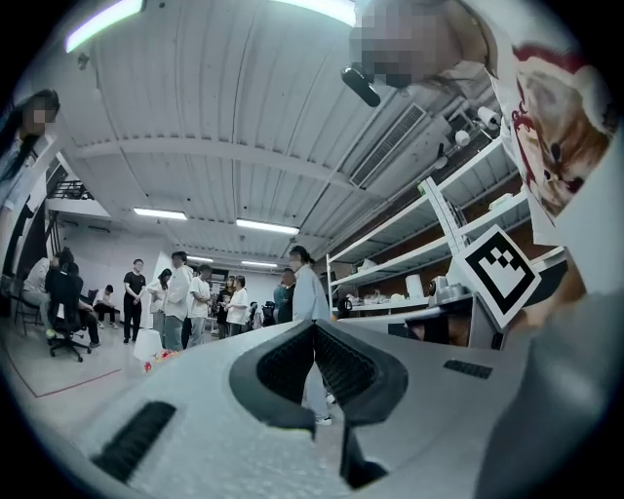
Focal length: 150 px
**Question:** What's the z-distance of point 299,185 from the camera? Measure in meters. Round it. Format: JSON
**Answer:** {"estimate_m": 2.40}

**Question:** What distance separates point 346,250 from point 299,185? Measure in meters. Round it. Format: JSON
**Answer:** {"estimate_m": 1.35}

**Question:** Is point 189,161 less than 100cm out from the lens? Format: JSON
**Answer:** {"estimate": false}

